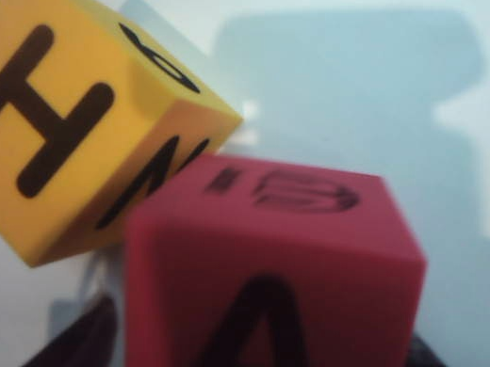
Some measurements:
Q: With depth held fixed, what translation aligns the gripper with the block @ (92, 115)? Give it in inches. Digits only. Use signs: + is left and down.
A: +1.3, -1.5
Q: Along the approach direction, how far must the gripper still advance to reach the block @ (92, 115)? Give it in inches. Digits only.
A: 0.7
